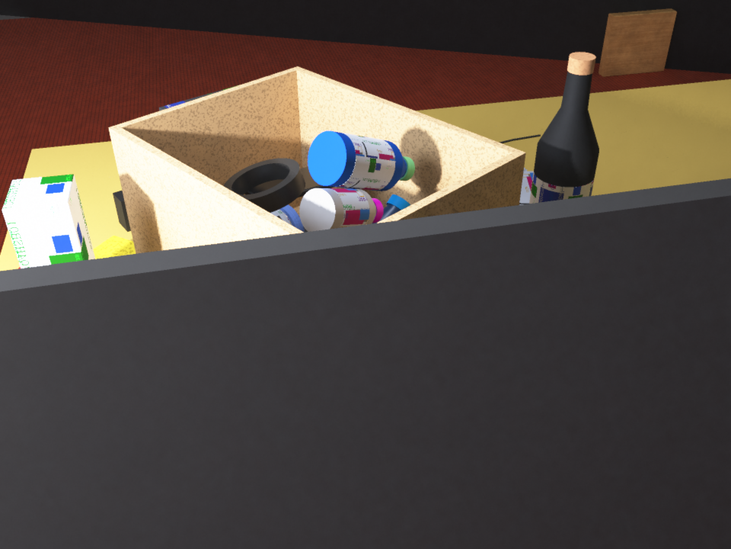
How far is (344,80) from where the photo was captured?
3973 millimetres

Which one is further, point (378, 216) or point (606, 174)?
point (606, 174)

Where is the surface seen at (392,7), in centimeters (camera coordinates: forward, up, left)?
(428.5, 151.4, -15.3)

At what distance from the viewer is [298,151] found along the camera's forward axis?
3.758ft

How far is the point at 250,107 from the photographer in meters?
1.048

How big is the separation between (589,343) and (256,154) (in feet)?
2.269

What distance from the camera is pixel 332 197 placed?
0.816 m

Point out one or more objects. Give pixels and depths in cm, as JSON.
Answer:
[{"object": "bottle", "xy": [357, 162], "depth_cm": 83.4}]

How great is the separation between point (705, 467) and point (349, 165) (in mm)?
456

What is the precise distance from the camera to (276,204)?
906 mm

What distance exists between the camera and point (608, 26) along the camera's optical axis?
3859 millimetres

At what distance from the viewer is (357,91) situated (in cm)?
101.1

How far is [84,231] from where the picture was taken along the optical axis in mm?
876

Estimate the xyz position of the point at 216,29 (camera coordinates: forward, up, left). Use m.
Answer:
(4.645, 1.505, 0.915)

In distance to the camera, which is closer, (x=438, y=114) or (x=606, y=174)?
(x=606, y=174)

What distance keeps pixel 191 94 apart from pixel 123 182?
3.040 metres

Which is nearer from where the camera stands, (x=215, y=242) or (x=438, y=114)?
(x=215, y=242)

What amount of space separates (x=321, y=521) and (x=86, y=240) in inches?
19.29
